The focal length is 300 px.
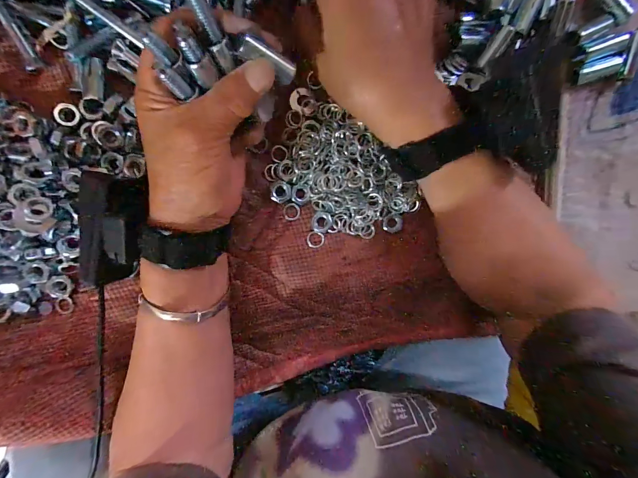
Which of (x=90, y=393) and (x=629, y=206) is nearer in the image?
(x=90, y=393)

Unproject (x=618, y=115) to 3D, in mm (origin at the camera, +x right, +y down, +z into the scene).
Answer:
(246, -101, 251)

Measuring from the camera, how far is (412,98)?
19.6 centimetres

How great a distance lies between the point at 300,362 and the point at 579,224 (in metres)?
0.29

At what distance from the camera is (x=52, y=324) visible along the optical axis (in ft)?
0.74

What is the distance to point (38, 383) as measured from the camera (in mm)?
216

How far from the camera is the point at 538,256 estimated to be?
0.27 meters

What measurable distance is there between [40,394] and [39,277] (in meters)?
0.08

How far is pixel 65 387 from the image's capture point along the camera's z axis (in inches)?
8.76

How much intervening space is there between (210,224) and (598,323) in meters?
0.28

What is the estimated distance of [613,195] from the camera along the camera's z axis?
25.9 cm

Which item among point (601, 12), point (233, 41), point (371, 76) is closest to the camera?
point (233, 41)

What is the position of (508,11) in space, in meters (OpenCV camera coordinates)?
(0.147, -0.178, 0.237)

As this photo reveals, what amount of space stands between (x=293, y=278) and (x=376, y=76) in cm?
16.4

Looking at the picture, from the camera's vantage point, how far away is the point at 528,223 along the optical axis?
0.27 m

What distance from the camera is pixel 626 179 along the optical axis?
25.5 centimetres

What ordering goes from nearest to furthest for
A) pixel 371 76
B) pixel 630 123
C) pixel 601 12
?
pixel 371 76
pixel 601 12
pixel 630 123

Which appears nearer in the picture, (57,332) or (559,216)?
(57,332)

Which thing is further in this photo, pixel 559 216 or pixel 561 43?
pixel 559 216

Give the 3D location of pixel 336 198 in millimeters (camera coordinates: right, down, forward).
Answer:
(14, -32, 243)

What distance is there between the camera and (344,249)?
0.837 feet

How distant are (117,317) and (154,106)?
0.540 feet
